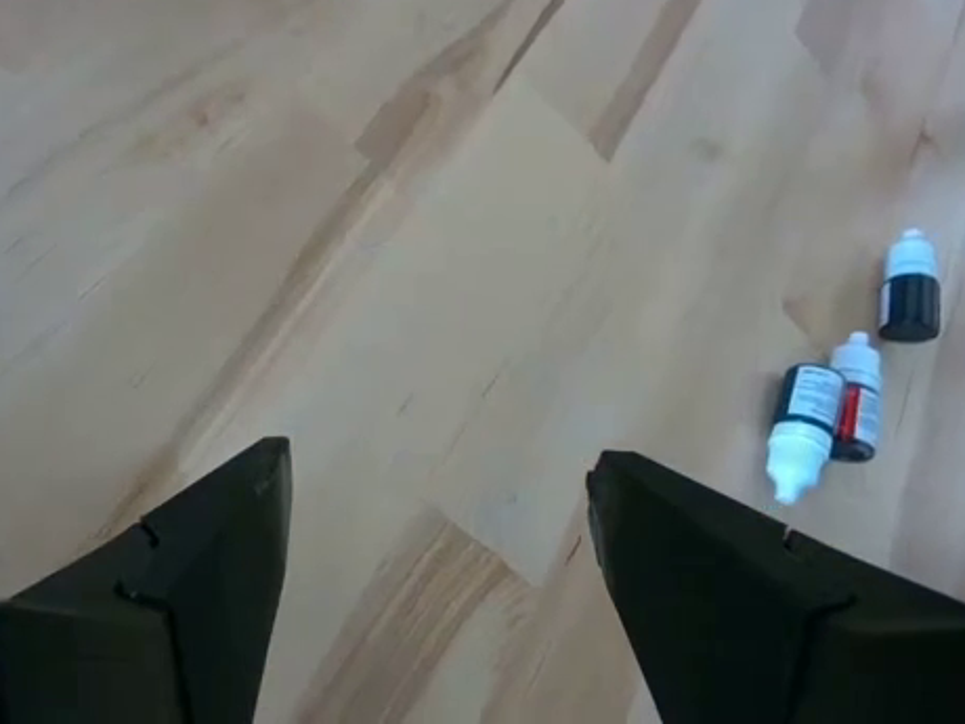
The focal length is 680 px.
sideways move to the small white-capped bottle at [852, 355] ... right: 6 inches
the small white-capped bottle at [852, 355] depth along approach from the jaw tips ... 5 inches
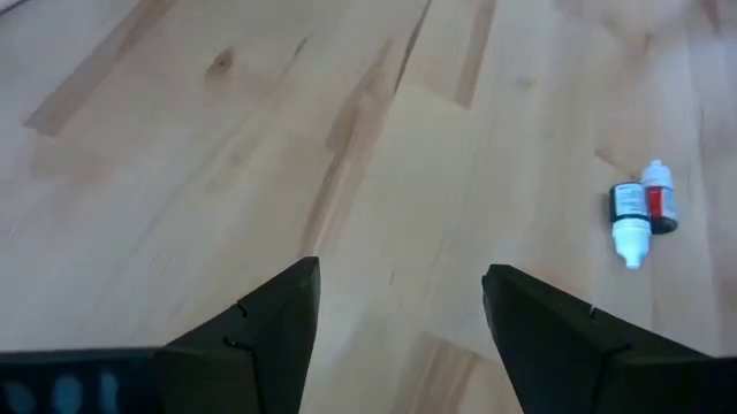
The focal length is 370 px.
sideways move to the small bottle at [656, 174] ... right: 6 inches
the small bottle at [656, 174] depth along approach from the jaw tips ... 5 inches
